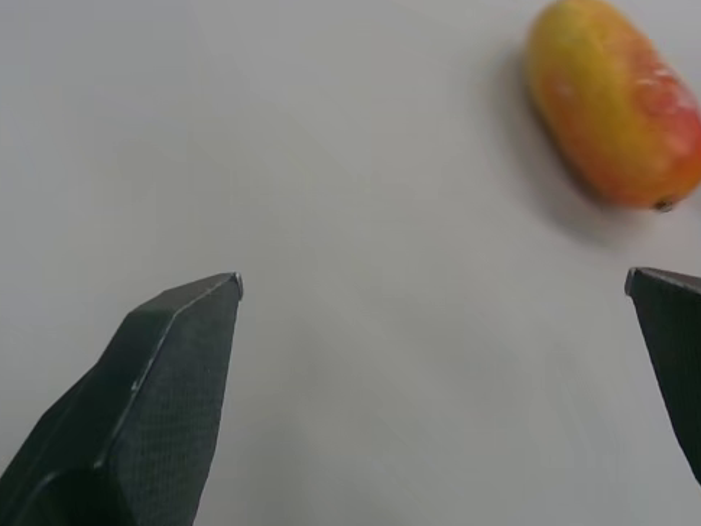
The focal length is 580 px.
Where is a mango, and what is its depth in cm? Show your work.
Pixel: (616, 104)
Edge pixels: (556, 148), (666, 63)
Span in pixels = √((666 − 556)² + (148 − 63)²) = 139 px
True span ≈ 5.2 cm
Distance from the camera = focal length × true span / span in pixels = 580 × 5.2 / 139 = 21.7 cm
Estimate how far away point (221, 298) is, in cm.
9.2
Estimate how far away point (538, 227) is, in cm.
22.4
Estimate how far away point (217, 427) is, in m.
0.087
